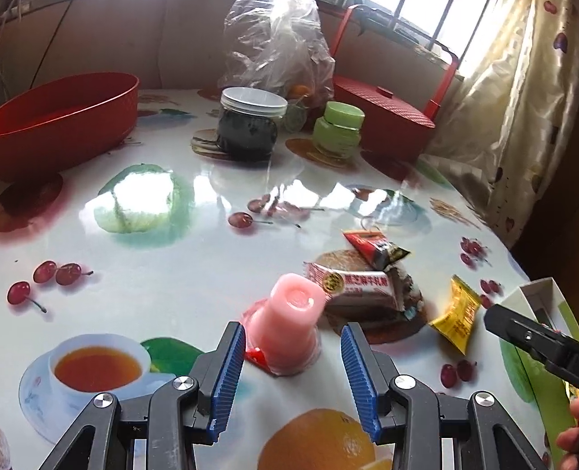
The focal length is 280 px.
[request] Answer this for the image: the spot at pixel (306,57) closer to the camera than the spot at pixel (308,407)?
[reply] No
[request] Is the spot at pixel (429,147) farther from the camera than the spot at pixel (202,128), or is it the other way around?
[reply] spot at pixel (429,147)
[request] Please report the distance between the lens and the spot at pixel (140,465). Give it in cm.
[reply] 7.8
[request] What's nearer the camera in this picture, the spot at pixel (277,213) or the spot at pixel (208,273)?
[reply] spot at pixel (208,273)
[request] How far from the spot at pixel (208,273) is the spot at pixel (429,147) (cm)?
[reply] 73.3
